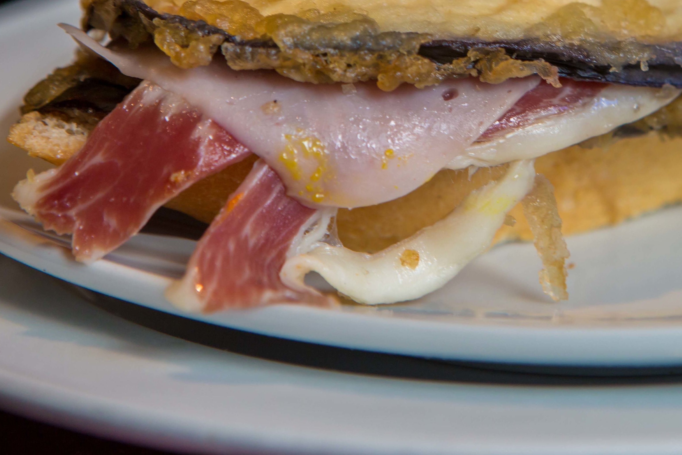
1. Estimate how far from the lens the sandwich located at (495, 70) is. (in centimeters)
21.1 centimeters
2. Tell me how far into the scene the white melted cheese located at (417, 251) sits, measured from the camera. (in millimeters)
208 millimeters
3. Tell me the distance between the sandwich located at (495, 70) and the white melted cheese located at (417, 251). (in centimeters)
2.4 centimeters
